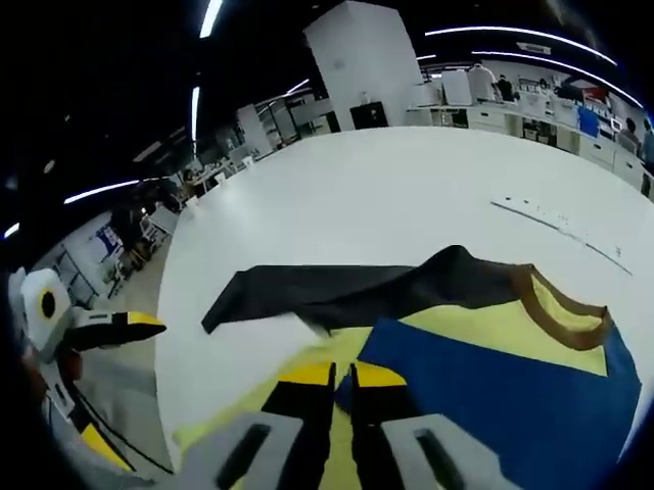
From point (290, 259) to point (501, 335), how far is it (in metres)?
0.279

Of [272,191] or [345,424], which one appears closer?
[345,424]

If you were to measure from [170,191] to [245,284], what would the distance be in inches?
199.19

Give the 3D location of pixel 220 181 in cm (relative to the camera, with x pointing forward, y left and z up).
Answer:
(119.6, 77.6, 53.6)

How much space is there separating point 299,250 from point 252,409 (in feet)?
0.752

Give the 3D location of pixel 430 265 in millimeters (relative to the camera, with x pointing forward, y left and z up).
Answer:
(195, -90, -4)

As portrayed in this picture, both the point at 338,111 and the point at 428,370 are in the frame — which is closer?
the point at 428,370

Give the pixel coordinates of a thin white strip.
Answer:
(557,219)

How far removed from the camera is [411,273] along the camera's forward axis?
201 mm

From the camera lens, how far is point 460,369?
0.129 metres

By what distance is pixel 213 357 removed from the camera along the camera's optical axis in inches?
8.38

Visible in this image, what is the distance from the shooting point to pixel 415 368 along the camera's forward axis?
0.473 ft

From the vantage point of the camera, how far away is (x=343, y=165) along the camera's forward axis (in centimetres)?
59.4

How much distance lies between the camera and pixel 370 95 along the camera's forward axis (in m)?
2.034

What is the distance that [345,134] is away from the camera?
112.3 centimetres

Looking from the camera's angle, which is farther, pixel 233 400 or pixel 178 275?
pixel 178 275

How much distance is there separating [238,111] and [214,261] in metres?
5.728

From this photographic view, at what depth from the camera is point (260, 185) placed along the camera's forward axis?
75.4 cm

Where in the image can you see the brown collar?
(552, 306)
